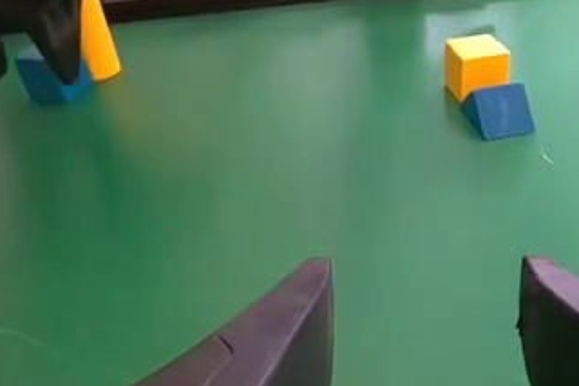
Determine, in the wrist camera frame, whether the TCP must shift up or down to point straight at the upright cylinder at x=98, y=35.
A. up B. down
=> A
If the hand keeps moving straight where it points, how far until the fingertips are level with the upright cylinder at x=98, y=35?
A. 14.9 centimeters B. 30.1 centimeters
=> B
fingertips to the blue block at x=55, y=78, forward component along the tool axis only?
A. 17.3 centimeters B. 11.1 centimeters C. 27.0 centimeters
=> C
